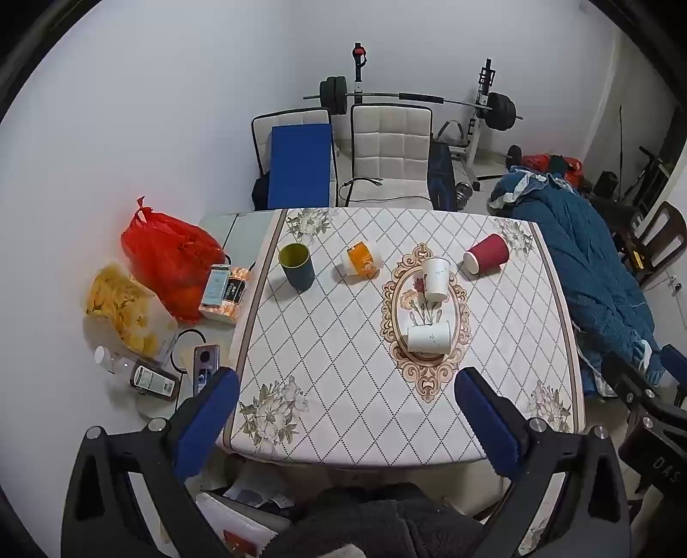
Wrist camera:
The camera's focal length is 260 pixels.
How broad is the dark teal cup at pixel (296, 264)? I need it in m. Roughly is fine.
0.06 m.
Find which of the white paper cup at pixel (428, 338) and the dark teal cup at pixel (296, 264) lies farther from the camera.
The dark teal cup.
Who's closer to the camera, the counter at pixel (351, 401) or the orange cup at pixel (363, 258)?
The counter.
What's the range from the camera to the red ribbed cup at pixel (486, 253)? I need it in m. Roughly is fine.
0.59 m.
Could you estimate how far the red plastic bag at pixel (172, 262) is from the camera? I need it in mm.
536 mm.
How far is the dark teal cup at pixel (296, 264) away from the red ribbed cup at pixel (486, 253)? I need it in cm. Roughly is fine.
47 cm.
